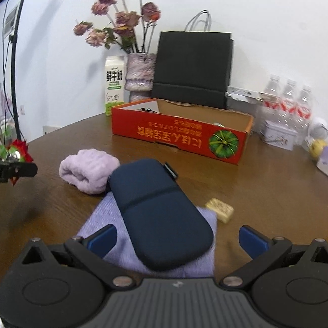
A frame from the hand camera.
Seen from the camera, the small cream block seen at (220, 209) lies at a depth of 21.3 cm.
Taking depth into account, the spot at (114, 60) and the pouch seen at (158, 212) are 64.8 cm apart.
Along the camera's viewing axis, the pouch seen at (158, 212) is 16.8 cm out.
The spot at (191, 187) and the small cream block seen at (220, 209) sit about 7.0 cm from each other.
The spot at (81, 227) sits 19.0 cm from the camera.
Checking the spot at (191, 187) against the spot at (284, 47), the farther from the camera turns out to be the spot at (284, 47).
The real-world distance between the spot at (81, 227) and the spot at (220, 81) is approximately 52.8 cm.
